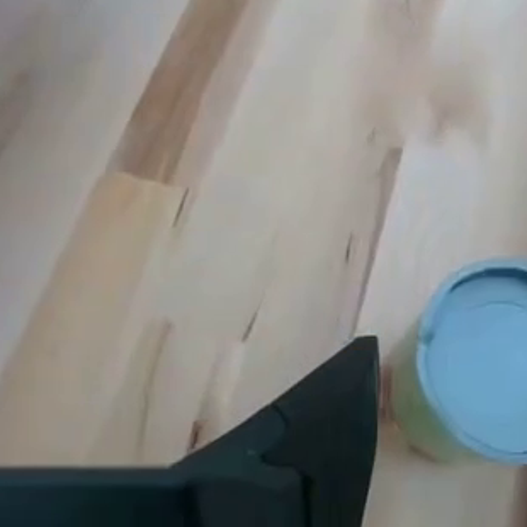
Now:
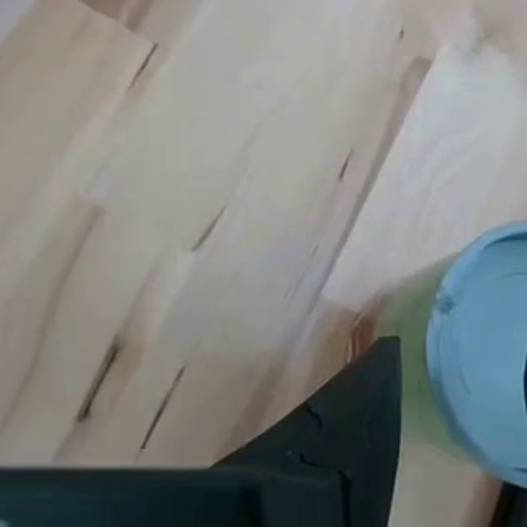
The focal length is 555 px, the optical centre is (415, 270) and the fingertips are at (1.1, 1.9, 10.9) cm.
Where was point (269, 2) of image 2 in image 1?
[265, 136]
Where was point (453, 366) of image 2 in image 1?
[445, 385]
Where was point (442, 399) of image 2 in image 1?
[440, 415]
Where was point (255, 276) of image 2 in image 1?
[294, 351]
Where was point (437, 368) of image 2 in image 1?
[433, 388]
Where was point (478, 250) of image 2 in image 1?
[446, 290]
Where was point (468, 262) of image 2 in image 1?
[440, 301]
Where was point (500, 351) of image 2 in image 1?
[483, 366]
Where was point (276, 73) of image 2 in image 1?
[280, 189]
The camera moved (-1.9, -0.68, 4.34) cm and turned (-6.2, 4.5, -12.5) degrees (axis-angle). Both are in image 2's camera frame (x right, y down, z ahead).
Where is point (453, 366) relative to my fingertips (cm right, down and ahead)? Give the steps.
Match in image 1: (445, 385)
Lens distortion: small
Without the rotation = (445, 385) rotated by (6.2, -4.5, 12.5) degrees = (383, 323)
Disparity in x = 383 − 453 = -70 px
Pixels from centre = 383 − 415 = -32 px
Depth = (focal length × move right − pixels from centre × move ahead) ÷ disparity = (555 × (-1.9) − (-32) × 4.34) ÷ (-70) = (-1054.5 − (-138.88)) ÷ (-70) = -915.62 ÷ (-70) = 13.1 cm
Right of the camera = (x − centre x) × depth ÷ focal length = (453 − 415) × 13.1 ÷ 555 = 0.9 cm
Down from the camera = (y − centre y) × depth ÷ focal length = (366 − 270) × 13.1 ÷ 555 = 2.3 cm
From the fingertips = (right, down, depth) − fingertips = (0.9, 2.3, 13.1) − (1.1, 1.9, 10.9) = (-0.2, 0.4, 2.2) cm
Would closing now pinch that exact spot? no
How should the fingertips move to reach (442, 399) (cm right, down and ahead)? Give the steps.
Match in image 1: (440, 415)
Lens distortion: small
Without the rotation = (440, 415) rotated by (6.2, -4.5, 12.5) degrees = (372, 350)
Disparity in x = 372 − 442 = -70 px
Pixels from centre = 372 − 415 = -43 px
Depth = (focal length × move right − pixels from centre × move ahead) ÷ disparity = (555 × (-1.9) − (-43) × 4.34) ÷ (-70) = (-1054.5 − (-186.62)) ÷ (-70) = -867.88 ÷ (-70) = 12.4 cm
Right of the camera = (x − centre x) × depth ÷ focal length = (442 − 415) × 12.4 ÷ 555 = 0.6 cm
Down from the camera = (y − centre y) × depth ÷ focal length = (399 − 270) × 12.4 ÷ 555 = 2.9 cm
From the fingertips = (right, down, depth) − fingertips = (0.6, 2.9, 12.4) − (1.1, 1.9, 10.9) = (-0.5, 1.0, 1.5) cm
Would closing now pinch that exact spot? maybe
